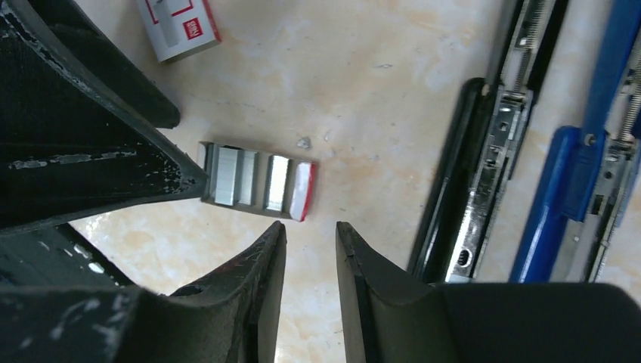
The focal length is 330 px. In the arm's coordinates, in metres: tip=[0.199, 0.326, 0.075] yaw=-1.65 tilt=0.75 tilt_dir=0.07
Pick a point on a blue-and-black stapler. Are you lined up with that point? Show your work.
Blue-and-black stapler: at (583, 174)
Spot straight below the gripper: (326, 203)
Offset right in the picture ≈ 0.133 m
Offset up in the picture ≈ 0.025 m
Picture right, in the arm's axes = (cos(yaw), sin(yaw)) = (cos(-1.65), sin(-1.65)) = (-0.079, -0.997)
Picture up, in the arm's axes = (-sin(yaw), cos(yaw)) = (0.997, -0.079)
Move = offset right × picture right + offset up × picture up = 0.133 × (-0.079, -0.997) + 0.025 × (0.997, -0.079) = (0.014, -0.135) m
Target = tip + move = (0.199, 0.326) + (0.014, -0.135) = (0.213, 0.191) m
Length of the move = √(0.014² + (-0.135)²) = 0.136 m
Lined up (within 0.02 m)? 0.136 ≥ 0.02, so no
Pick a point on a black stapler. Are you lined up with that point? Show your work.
Black stapler: at (484, 150)
Spot straight below the gripper: (326, 203)
Offset right in the picture ≈ 0.081 m
Offset up in the picture ≈ 0.037 m
Picture right, in the arm's axes = (cos(yaw), sin(yaw)) = (cos(-1.65), sin(-1.65)) = (-0.079, -0.997)
Picture up, in the arm's axes = (-sin(yaw), cos(yaw)) = (0.997, -0.079)
Move = offset right × picture right + offset up × picture up = 0.081 × (-0.079, -0.997) + 0.037 × (0.997, -0.079) = (0.030, -0.084) m
Target = tip + move = (0.199, 0.326) + (0.030, -0.084) = (0.229, 0.242) m
Length of the move = √(0.030² + (-0.084)²) = 0.089 m
Lined up (within 0.02 m)? 0.089 ≥ 0.02, so no
